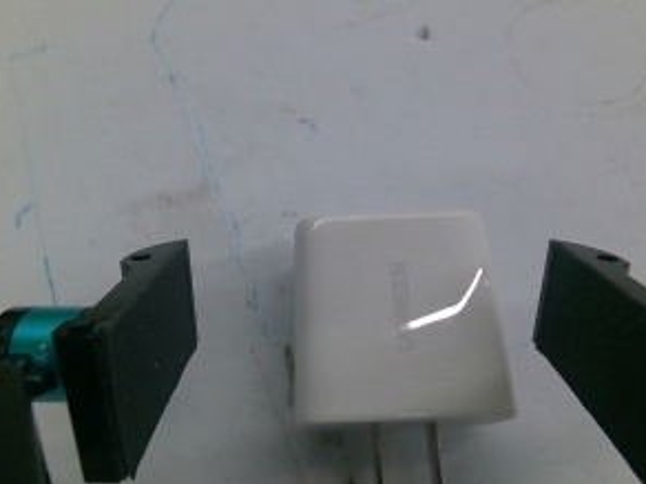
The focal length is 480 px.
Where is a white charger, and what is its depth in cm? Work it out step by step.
Location: (397, 321)
Edge pixels: (295, 360), (505, 352)
Size in pixels = sqrt((505 - 295)**2 + (360 - 352)**2) = 210 px
Physical size ~ 4.5 cm
Depth = focal length * physical size / size in pixels = 480 * 4.5 / 210 = 10.3 cm
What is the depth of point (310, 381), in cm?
10.0
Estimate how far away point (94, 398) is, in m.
0.067
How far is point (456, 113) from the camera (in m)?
0.162
